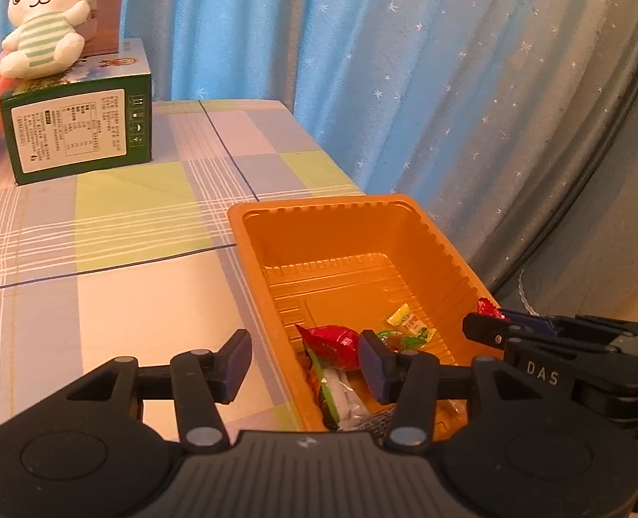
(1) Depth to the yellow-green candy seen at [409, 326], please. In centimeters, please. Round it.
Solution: 33 centimeters from the camera.
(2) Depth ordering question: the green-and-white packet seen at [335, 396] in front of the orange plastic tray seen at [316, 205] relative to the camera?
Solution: Yes.
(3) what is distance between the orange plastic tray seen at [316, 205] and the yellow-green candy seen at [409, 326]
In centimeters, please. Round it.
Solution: approx 15 centimeters
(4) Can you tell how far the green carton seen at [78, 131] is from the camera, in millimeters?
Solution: Estimated at 338 millimeters.
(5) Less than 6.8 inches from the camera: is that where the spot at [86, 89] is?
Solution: No.
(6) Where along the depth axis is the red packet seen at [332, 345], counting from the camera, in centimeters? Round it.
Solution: 25 centimeters or so.
